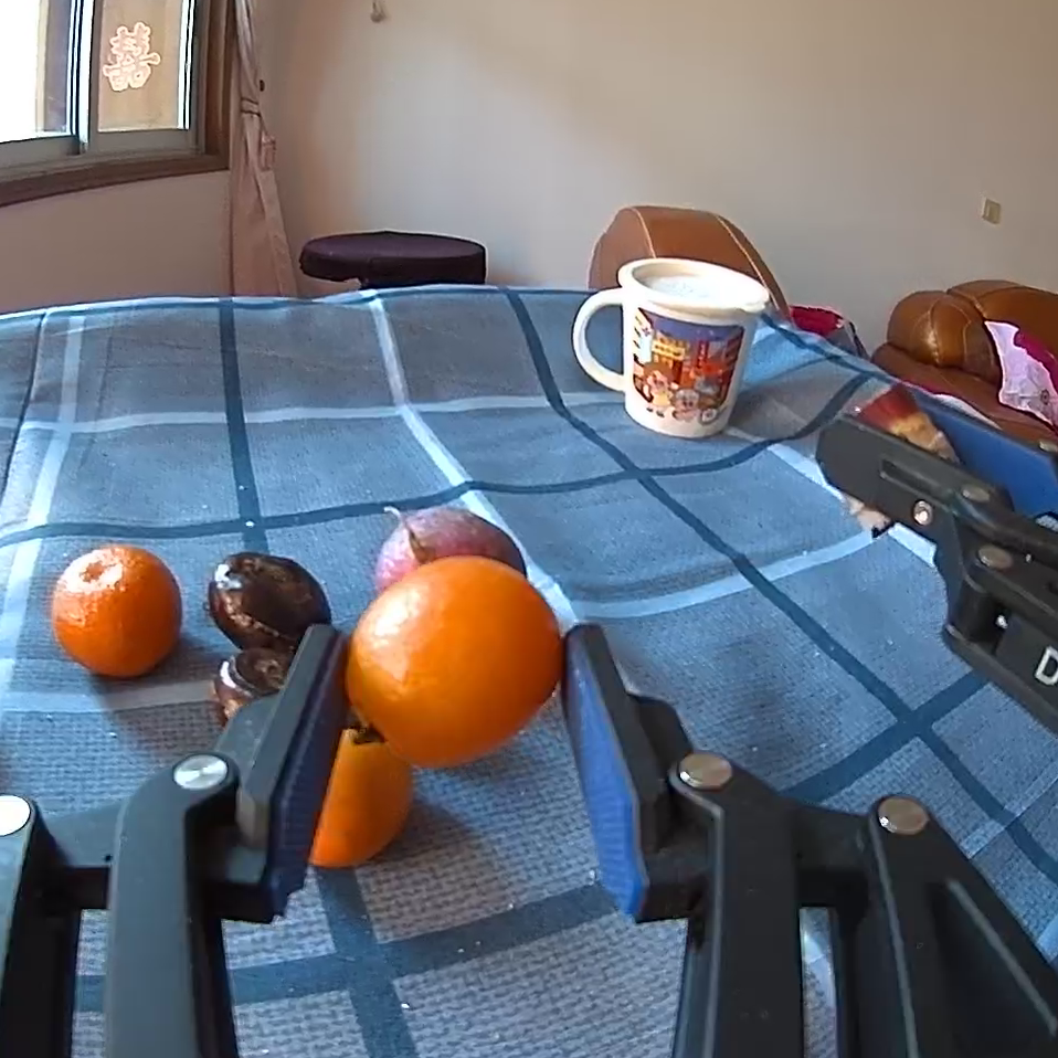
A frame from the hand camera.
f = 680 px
Set the gripper width for the large orange at x=457, y=655: how wide is it?
=> approximately 35 mm
How far is the large orange at x=457, y=655 from where the picture was taken?
=> approximately 104 mm
Could you estimate how far the tangerine at x=364, y=805 is from the camera?
=> approximately 146 mm
How far is the blue checked cloth from where the picture was taken?
=> approximately 121 mm
need distance the tangerine at x=364, y=805 to the large orange at x=457, y=655
=> approximately 69 mm
